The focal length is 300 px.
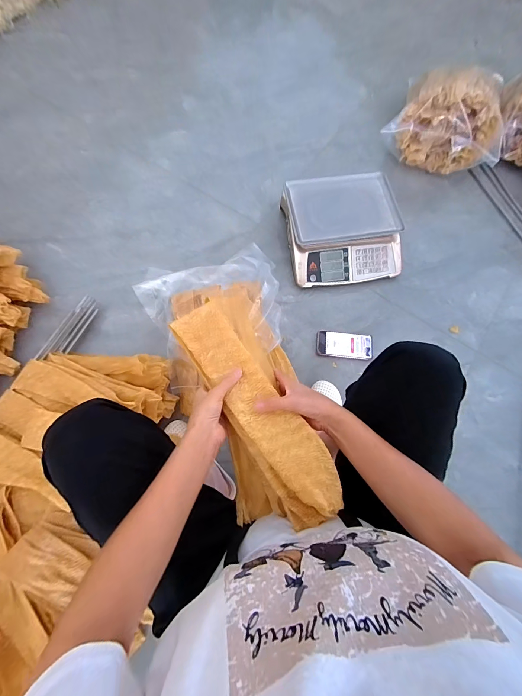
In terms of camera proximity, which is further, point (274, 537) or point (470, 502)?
point (470, 502)

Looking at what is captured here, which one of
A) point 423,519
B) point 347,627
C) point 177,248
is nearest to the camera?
point 347,627

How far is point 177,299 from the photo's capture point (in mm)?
835

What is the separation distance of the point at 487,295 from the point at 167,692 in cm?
116.0

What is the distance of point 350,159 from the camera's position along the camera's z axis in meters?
1.111

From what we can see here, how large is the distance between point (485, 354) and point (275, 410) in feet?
2.469

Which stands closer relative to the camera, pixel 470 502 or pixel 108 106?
pixel 470 502

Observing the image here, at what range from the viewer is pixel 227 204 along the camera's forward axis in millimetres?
985

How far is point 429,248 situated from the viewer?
101.1cm

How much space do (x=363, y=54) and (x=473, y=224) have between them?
38.16 inches

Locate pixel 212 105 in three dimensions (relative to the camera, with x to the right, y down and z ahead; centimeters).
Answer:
(-19.2, -95.6, 117.7)

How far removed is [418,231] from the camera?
1.030 metres

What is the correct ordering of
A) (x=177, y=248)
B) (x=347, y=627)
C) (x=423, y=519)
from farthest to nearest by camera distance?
(x=177, y=248) → (x=423, y=519) → (x=347, y=627)

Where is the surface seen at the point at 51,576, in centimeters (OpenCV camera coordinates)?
(-37.0, 40.5, 52.8)

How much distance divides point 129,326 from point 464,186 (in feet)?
4.114

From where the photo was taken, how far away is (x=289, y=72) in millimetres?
1305

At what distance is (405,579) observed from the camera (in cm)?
24.3

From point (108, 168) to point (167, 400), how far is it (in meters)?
0.862

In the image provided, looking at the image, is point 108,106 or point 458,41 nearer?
point 108,106

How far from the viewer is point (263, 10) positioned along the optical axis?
1.822 m

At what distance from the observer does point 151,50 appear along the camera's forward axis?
1318mm

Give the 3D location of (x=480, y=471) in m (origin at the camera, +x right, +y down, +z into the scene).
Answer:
(0.567, 0.318, 0.769)
